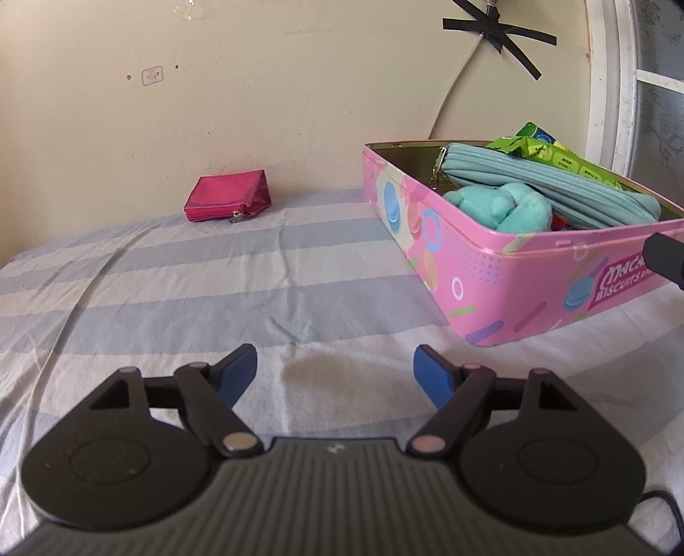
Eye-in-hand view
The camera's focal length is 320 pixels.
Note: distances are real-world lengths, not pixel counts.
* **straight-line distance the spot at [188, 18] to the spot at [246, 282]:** 38 cm.
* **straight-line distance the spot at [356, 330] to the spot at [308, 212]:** 22 cm.
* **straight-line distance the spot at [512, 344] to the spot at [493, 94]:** 43 cm.
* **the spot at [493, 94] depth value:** 40 cm.
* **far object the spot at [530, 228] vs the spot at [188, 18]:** The spot at [188, 18].
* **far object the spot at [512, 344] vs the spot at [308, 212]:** The spot at [308, 212].
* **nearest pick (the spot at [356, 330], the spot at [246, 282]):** The spot at [356, 330].
